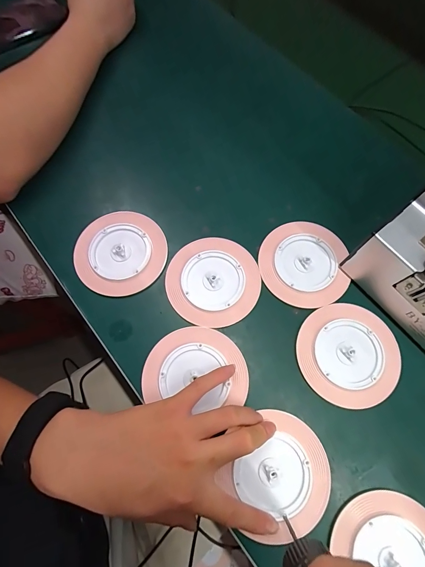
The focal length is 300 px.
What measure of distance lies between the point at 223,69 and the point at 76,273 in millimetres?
398

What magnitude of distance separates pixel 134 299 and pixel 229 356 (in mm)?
118

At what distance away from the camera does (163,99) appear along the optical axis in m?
0.48

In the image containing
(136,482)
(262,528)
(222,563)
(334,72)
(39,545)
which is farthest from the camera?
(334,72)

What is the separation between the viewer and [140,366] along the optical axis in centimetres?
30.5

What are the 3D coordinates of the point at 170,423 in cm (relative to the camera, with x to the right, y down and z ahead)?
(-3.3, 11.2, 24.2)

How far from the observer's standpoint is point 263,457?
276 millimetres

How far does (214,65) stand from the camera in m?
0.47

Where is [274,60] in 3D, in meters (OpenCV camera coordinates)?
(0.101, -0.362, 0.493)

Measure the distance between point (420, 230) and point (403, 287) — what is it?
51mm

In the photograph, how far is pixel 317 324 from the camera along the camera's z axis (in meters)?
0.32

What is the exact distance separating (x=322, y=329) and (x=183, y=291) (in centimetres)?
15.1

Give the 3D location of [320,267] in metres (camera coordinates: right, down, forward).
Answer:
(0.121, -0.018, 0.338)

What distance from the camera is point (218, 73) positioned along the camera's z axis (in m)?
0.48

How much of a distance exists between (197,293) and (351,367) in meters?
0.17

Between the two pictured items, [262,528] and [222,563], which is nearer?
[262,528]

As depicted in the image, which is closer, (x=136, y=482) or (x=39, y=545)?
(x=136, y=482)

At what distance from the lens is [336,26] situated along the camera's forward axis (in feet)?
2.52

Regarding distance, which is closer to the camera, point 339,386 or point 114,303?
point 339,386

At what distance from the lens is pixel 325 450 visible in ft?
0.92

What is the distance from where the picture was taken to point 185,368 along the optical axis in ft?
0.99

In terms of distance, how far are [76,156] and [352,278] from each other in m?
0.39

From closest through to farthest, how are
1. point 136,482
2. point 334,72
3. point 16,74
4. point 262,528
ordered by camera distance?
point 136,482 → point 262,528 → point 16,74 → point 334,72
